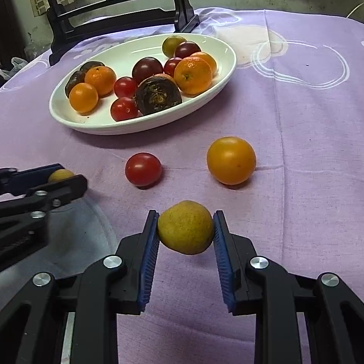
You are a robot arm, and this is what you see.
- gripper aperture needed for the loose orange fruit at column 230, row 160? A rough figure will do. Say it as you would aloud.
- Four centimetres
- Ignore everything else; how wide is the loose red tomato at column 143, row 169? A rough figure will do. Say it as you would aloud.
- Three centimetres
